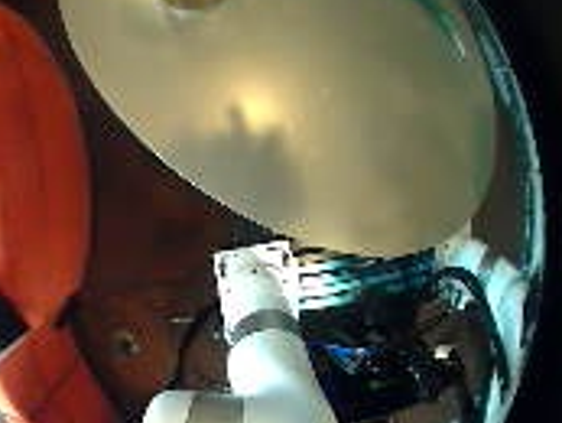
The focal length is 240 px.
**Is the table at (x=287, y=95) further back in the scene than the point at (x=219, y=408)? True or false?**
True.

**Which is further into the scene, the point at (x=60, y=291) or the point at (x=196, y=24)?**
The point at (x=60, y=291).

**Is the point at (x=30, y=369) located more distant from the camera compared to the point at (x=297, y=411)? True or false?**
True.

**In the actual world, the point at (x=297, y=411) is how far from the table at (x=287, y=95)? Roughly is fine.**
About 323 mm.

**Depth difference? the point at (x=53, y=327) vs. the point at (x=274, y=297). Roughly is fine.**
About 440 mm.

